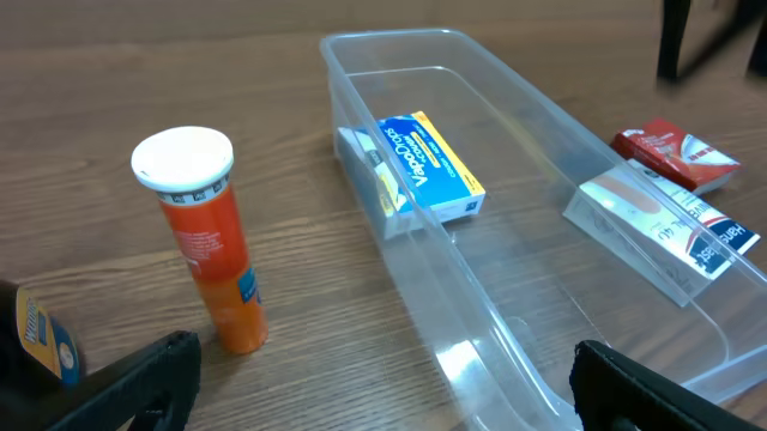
Toward which side of the image, left or right, must the container near (182, 161) move to be horizontally centred?
right
To end up at the container near (182, 161), should the red box near (659, 144) be nudged left or right?
left
Tell me whether the red box near (659, 144) has to head closer to the camera or farther from the camera to reach the container near (182, 161).
closer
